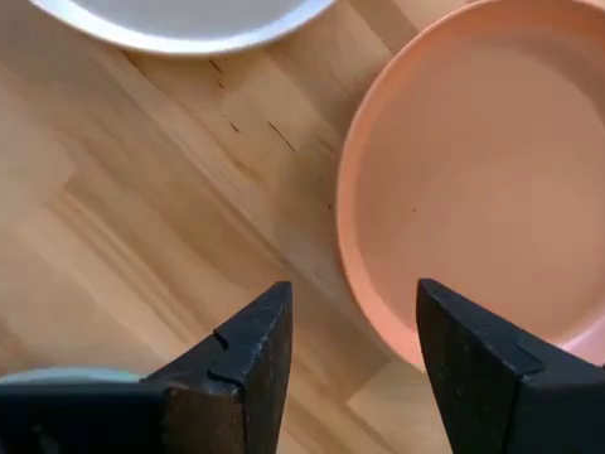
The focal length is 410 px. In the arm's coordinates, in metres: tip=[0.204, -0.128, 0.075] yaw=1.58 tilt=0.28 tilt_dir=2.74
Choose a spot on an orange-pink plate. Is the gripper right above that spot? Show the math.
Orange-pink plate: pixel (531, 177)
Spot straight below the gripper: (317, 246)
Offset right in the image ≈ 0.111 m
Offset up in the image ≈ 0.034 m
Image right, in the arm's axes = (cos(yaw), sin(yaw)) = (cos(1.58), sin(1.58)) = (-0.009, 1.000)
Image up, in the arm's axes = (-sin(yaw), cos(yaw)) = (-1.000, -0.009)
Move = offset right * image right + offset up * image up = 0.111 * (-0.009, 1.000) + 0.034 * (-1.000, -0.009) = (-0.035, 0.111) m
Goal = tip + move = (0.204, -0.128) + (-0.035, 0.111) = (0.169, -0.017) m
Length of the move = sqrt((-0.035)^2 + 0.111^2) = 0.116 m
Lined up (within 0.02 m)? 0.116 >= 0.02, so no
